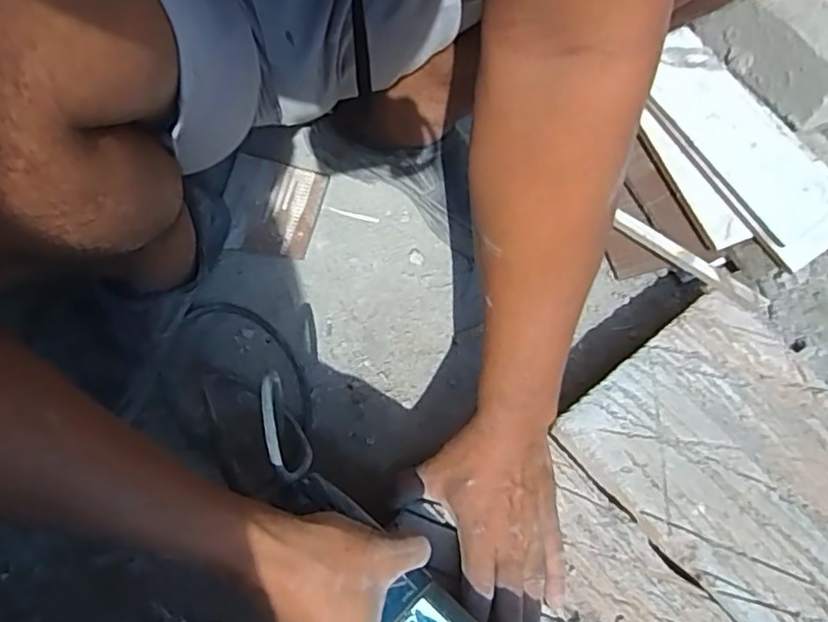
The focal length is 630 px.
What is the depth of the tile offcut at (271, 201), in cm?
59.3
